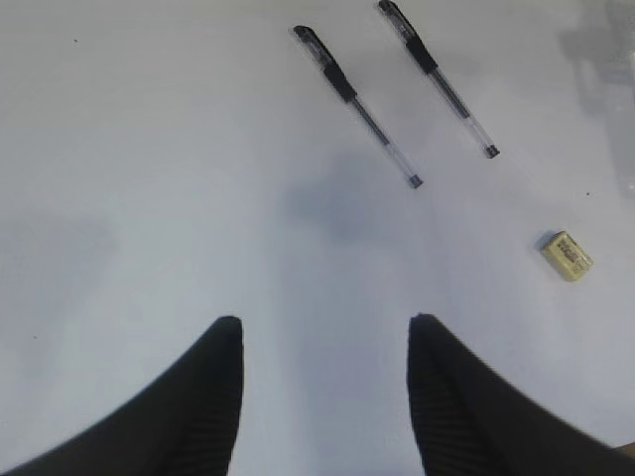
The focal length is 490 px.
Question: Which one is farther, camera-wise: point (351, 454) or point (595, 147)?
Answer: point (595, 147)

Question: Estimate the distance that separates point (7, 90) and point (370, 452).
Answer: roughly 338 mm

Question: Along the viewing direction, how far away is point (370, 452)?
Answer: roughly 322 mm

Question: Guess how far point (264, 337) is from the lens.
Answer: roughly 324 mm

